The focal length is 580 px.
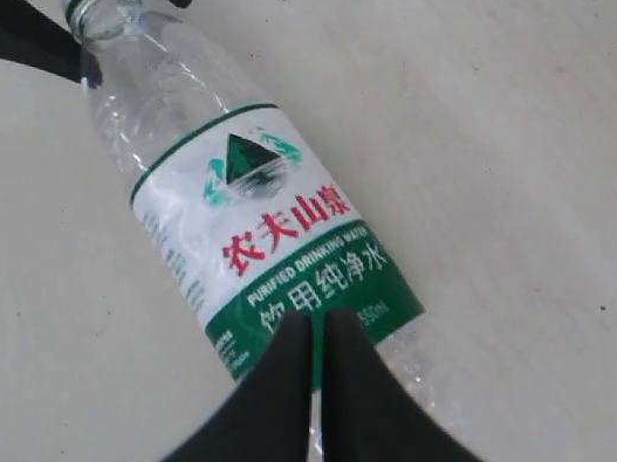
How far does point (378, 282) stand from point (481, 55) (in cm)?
11.1

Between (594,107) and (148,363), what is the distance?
0.680 ft

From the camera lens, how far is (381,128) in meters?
0.24

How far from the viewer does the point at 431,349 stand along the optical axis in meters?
0.22

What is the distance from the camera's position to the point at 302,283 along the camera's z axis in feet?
0.57

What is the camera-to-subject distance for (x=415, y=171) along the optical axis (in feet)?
0.76

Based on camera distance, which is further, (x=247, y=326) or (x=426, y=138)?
(x=426, y=138)

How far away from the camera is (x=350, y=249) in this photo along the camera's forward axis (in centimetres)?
18.2

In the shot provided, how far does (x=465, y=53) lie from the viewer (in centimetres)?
23.2

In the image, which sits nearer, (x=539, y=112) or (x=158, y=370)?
(x=539, y=112)

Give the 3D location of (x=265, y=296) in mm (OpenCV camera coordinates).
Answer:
(-13, 20, 176)

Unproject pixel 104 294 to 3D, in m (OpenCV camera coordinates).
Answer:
(-0.090, 0.028, 0.260)

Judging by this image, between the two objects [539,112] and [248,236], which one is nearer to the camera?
[248,236]

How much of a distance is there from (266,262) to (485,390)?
0.328 ft

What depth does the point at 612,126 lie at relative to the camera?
215 mm

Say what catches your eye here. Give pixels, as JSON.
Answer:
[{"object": "white-and-green label", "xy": [265, 227]}]

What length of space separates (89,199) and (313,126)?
109 millimetres

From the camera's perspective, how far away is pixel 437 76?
0.23m
